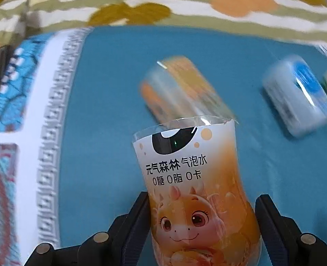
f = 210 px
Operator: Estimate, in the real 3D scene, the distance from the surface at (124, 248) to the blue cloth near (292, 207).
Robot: Roughly 20.1 cm in a straight line.
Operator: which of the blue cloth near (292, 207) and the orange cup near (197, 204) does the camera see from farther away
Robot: Probably the blue cloth.
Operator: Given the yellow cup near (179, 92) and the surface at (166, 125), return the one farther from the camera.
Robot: That would be the yellow cup near (179, 92).
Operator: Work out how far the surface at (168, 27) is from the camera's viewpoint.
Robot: About 27.7 cm.
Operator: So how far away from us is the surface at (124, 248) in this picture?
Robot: I'd estimate 7.1 cm.
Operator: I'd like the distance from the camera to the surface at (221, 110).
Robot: Maybe 16.7 cm.
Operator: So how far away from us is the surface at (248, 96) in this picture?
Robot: About 23.5 cm from the camera.
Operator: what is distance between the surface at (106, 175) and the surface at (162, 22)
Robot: Straight line: 46.0 cm.
